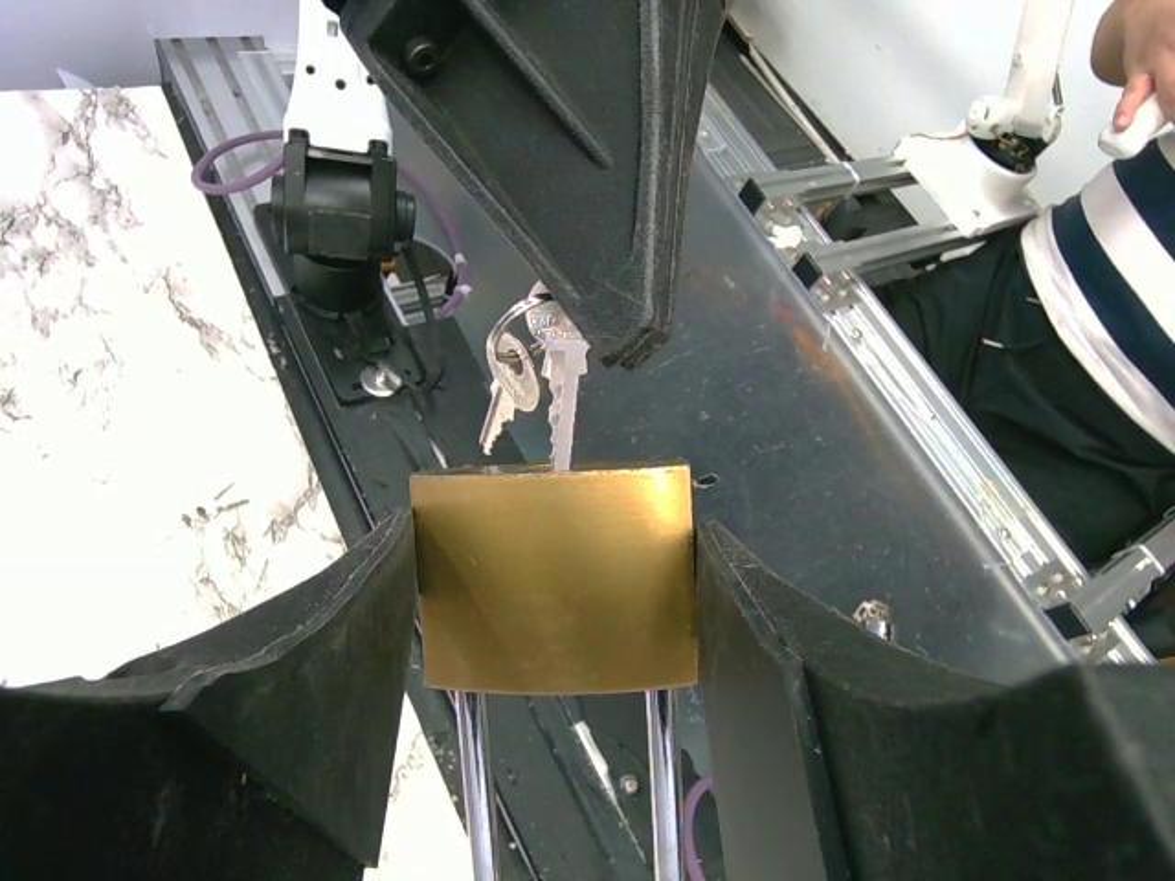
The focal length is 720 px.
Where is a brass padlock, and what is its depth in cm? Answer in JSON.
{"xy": [557, 573], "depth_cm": 13.9}
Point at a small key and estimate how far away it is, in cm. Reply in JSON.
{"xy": [516, 390], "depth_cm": 15.2}
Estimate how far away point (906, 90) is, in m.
2.17
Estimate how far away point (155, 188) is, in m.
0.57
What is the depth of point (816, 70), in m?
2.41
